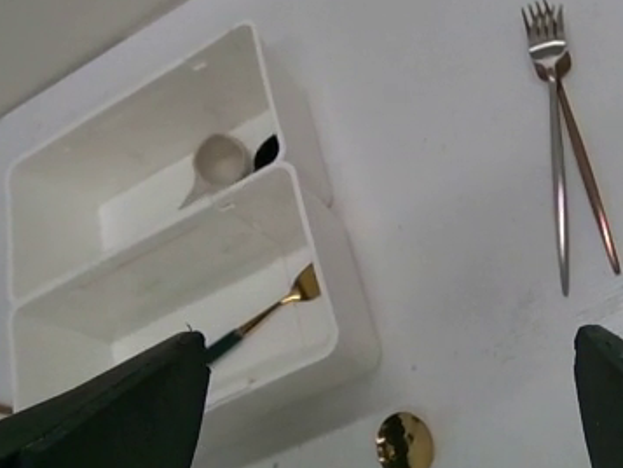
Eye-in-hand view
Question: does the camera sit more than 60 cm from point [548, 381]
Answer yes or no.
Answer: no

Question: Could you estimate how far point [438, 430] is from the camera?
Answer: That's 45.3 cm.

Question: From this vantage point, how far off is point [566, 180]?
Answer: The camera is 46.2 cm from point [566, 180].

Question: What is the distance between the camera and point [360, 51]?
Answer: Somewhere near 60.1 cm.

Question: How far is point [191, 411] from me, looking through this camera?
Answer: Point [191, 411] sits about 14.1 cm away.

